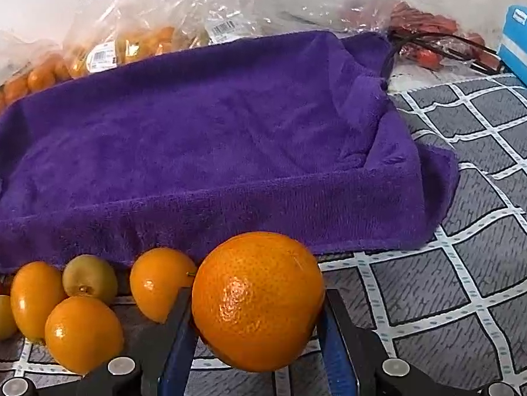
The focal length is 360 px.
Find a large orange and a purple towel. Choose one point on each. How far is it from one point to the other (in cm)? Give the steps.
Large orange: pixel (259, 284), depth ≈ 9.0 cm
Purple towel: pixel (191, 149), depth ≈ 23.6 cm
Difference across the image ≈ 7.3 cm
Depth difference = 23.6 - 9.0 = 14.6 cm
Distance = √(difference across the image² + depth difference²) = √(7.3² + 14.6²) = 16.3 cm
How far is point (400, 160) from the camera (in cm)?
14.8
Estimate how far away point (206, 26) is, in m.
0.34
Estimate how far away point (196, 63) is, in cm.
30.3
